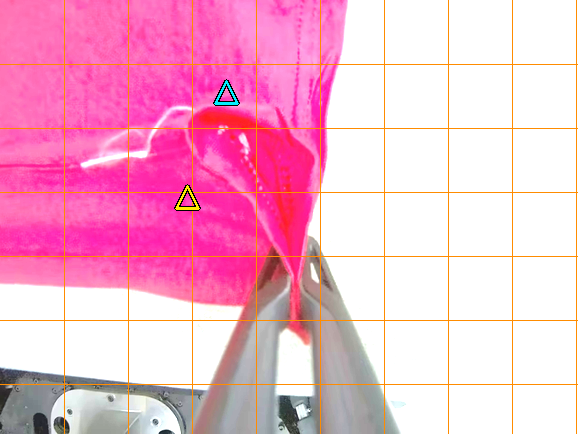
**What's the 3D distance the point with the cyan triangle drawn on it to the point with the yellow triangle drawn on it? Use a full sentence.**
Measured point to point, the point with the cyan triangle drawn on it and the point with the yellow triangle drawn on it are 4.4 cm apart.

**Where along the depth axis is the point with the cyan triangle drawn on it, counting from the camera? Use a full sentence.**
The distance between the lens and the point with the cyan triangle drawn on it is 10.9 cm.

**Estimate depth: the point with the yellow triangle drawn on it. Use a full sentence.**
Along the camera's viewing axis, the point with the yellow triangle drawn on it is 11.8 cm out.

